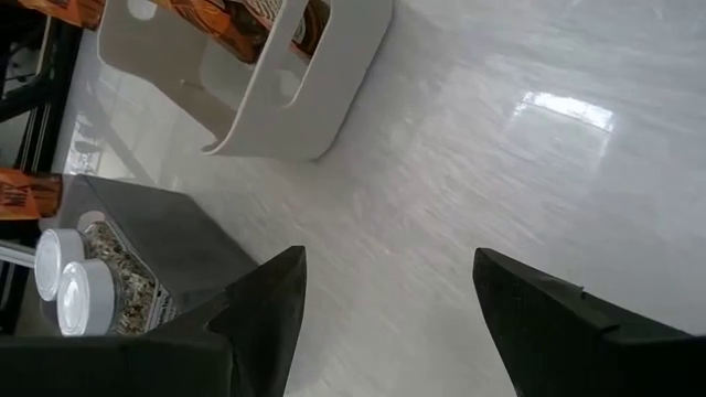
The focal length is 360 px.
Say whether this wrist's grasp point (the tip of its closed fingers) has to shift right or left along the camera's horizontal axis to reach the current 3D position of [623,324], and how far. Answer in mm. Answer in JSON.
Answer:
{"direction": "right", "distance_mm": 36}

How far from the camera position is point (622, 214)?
0.151 meters

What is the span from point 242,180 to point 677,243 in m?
0.273

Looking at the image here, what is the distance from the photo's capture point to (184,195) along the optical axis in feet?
1.103

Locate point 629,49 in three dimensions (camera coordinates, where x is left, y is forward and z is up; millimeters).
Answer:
(-117, 153, 66)

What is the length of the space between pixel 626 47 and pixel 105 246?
29.3cm

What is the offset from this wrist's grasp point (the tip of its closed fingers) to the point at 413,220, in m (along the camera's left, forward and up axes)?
(-0.021, 0.097, 0.007)

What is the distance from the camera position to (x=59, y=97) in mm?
534

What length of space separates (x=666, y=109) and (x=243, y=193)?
0.268 m

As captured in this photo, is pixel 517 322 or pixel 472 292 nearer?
pixel 517 322

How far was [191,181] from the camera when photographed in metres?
0.337

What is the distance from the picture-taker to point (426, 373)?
19.7 centimetres

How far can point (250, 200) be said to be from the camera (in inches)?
11.32

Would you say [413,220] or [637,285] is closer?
[637,285]

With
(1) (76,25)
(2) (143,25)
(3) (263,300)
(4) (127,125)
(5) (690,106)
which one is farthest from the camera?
(1) (76,25)

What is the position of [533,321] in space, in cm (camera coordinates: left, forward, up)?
(-3.8, 7.6, -2.6)

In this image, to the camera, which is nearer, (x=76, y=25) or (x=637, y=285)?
(x=637, y=285)

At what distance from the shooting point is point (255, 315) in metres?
0.067

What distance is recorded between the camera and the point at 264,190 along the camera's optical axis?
0.280 meters

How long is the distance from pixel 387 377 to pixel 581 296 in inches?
6.44

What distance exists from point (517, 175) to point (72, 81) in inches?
25.39

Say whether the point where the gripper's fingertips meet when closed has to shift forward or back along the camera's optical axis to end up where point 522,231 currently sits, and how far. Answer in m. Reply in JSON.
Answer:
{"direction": "forward", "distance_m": 0.064}

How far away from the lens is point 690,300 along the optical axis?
0.454ft

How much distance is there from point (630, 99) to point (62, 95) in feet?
2.275

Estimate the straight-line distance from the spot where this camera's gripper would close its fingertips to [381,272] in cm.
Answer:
11.0

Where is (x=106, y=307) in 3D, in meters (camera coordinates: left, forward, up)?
(0.135, 0.190, -0.057)

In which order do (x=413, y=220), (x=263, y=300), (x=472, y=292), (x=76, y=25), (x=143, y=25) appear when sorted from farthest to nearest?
1. (x=76, y=25)
2. (x=143, y=25)
3. (x=413, y=220)
4. (x=472, y=292)
5. (x=263, y=300)
